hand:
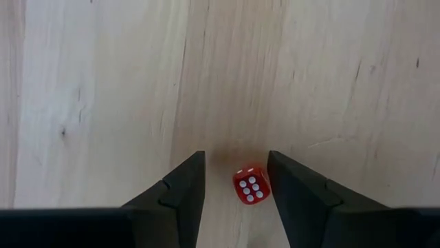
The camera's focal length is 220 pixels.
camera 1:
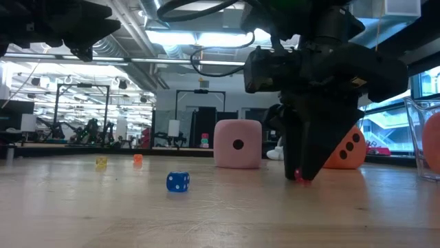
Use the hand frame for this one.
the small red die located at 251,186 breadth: 0.6 inches
